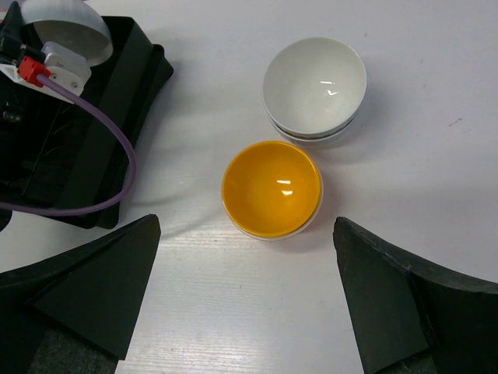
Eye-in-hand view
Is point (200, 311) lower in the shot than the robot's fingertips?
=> Yes.
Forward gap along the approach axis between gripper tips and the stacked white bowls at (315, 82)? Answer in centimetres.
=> Approx. 24.5 cm.
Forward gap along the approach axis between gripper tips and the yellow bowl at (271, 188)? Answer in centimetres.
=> Approx. 15.9 cm.
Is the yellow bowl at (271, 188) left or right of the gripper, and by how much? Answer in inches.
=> Maybe 1.0 in to the right.
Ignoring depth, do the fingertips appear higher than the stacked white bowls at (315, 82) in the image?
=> No.
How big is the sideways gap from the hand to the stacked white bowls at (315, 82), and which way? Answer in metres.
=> 0.075 m to the right to line up with the stacked white bowls at (315, 82).
